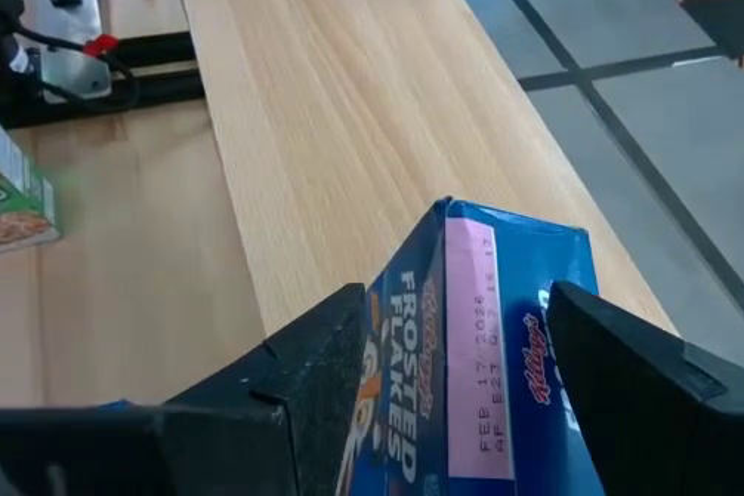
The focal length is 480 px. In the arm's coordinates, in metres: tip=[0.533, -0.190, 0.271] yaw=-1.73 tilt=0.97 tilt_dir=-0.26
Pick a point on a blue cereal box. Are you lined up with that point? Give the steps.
Blue cereal box: pixel (463, 424)
Going straight down, the gripper lands at: (469, 306)
Error right in the picture ≈ -0.003 m
Error up in the picture ≈ -0.026 m
Picture right, in the arm's axes = (cos(yaw), sin(yaw)) = (cos(-1.73), sin(-1.73)) = (-0.159, -0.987)
Picture up, in the arm's axes = (-sin(yaw), cos(yaw)) = (0.987, -0.159)
Move = error right × picture right + error up × picture up = -0.003 × (-0.159, -0.987) + (-0.026) × (0.987, -0.159) = (-0.025, 0.007) m
Target = tip + move = (0.533, -0.190) + (-0.025, 0.007) = (0.508, -0.183) m
Distance to move = √((-0.025)² + 0.007²) = 0.026 m
Lined up (within 0.02 m)? 0.026 ≥ 0.02, so no
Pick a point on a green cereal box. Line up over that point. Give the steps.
Green cereal box: pixel (3, 194)
Going straight down, the gripper lands at: (469, 306)
Error right in the picture ≈ -0.261 m
Error up in the picture ≈ 0.143 m
Picture right, in the arm's axes = (cos(yaw), sin(yaw)) = (cos(-1.73), sin(-1.73)) = (-0.159, -0.987)
Picture up, in the arm's axes = (-sin(yaw), cos(yaw)) = (0.987, -0.159)
Move = error right × picture right + error up × picture up = -0.261 × (-0.159, -0.987) + 0.143 × (0.987, -0.159) = (0.183, 0.235) m
Target = tip + move = (0.533, -0.190) + (0.183, 0.235) = (0.716, 0.045) m
Distance to move = √(0.183² + 0.235²) = 0.298 m
Lined up before the move (within 0.02 m)? 0.298 ≥ 0.02, so no
